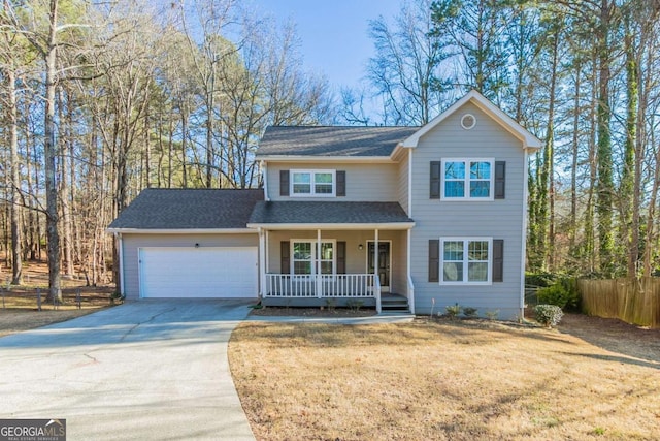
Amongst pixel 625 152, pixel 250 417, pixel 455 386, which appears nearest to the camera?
pixel 250 417

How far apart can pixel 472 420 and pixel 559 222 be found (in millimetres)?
15927

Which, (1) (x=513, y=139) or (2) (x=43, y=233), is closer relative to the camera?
(1) (x=513, y=139)

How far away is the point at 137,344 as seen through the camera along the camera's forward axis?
6.48m

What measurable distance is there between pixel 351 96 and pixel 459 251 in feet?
55.6

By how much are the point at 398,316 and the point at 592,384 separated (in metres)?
4.77

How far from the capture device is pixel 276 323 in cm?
817

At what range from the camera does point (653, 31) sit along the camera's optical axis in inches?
380

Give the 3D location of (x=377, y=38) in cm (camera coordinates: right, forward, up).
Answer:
(322, 2086, 1219)

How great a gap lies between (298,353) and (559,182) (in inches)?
716

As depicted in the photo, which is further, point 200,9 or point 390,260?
point 200,9

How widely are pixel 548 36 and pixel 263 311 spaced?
1853cm

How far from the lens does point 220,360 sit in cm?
557

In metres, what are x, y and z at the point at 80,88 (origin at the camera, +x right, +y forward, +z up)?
(-12.17, 15.18, 6.45)

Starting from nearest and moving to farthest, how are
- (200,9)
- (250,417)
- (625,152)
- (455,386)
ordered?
(250,417) < (455,386) < (625,152) < (200,9)

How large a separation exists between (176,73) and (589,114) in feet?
69.1

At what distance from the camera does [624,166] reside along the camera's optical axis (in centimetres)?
1154

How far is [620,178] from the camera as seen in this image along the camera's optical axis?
12.4m

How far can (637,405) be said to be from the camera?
432 cm

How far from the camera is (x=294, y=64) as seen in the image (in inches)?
803

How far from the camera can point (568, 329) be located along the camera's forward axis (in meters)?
9.47

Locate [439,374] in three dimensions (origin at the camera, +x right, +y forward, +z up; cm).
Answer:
(178, 504, -249)
